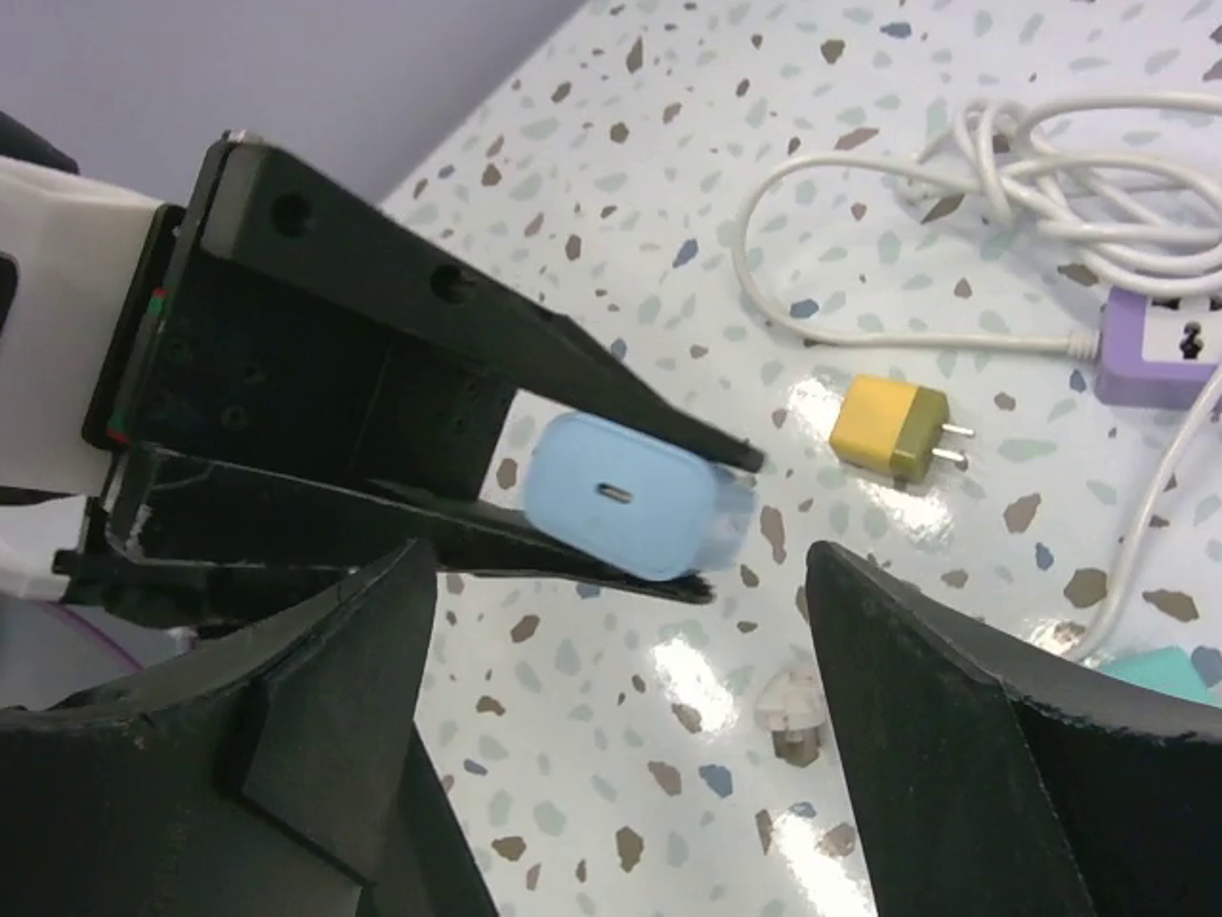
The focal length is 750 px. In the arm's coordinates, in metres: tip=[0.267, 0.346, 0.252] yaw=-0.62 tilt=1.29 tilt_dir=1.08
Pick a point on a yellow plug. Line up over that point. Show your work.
Yellow plug: at (892, 421)
Spot straight below the gripper: (632, 568)
Error right in the picture ≈ 0.046 m
Error up in the picture ≈ 0.114 m
Picture right, in the arm's axes = (cos(yaw), sin(yaw)) = (cos(-0.62), sin(-0.62)) = (0.814, -0.581)
Picture up, in the arm's axes = (-sin(yaw), cos(yaw)) = (0.581, 0.814)
Move = error right × picture right + error up × picture up = 0.046 × (0.814, -0.581) + 0.114 × (0.581, 0.814) = (0.104, 0.066) m
Goal = tip + move = (0.267, 0.346) + (0.104, 0.066) = (0.371, 0.412) m
Distance to move = √(0.104² + 0.066²) = 0.123 m
Lined up to begin with (within 0.02 m)? 0.123 ≥ 0.02, so no
